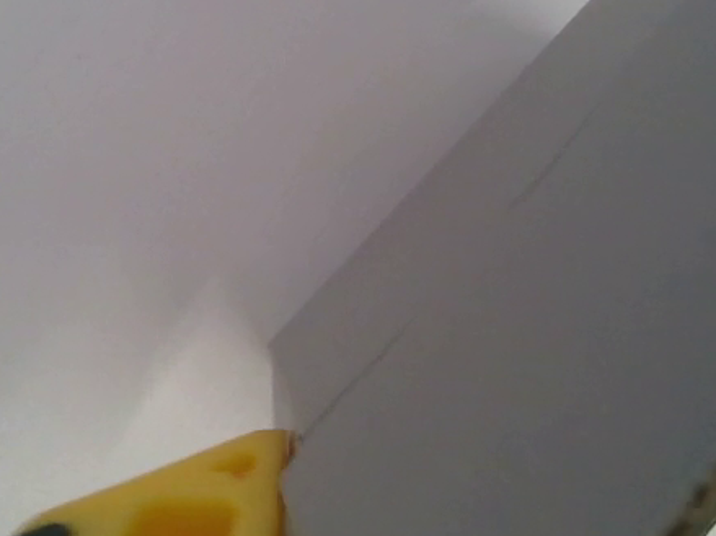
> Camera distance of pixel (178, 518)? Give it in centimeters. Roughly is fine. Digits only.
7
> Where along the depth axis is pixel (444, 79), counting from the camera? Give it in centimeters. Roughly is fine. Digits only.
22
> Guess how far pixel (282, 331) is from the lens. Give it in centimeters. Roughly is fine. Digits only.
21
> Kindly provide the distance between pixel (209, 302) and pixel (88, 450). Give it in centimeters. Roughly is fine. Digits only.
6
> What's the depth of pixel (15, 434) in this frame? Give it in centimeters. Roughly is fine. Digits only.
19
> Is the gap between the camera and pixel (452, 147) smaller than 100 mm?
No
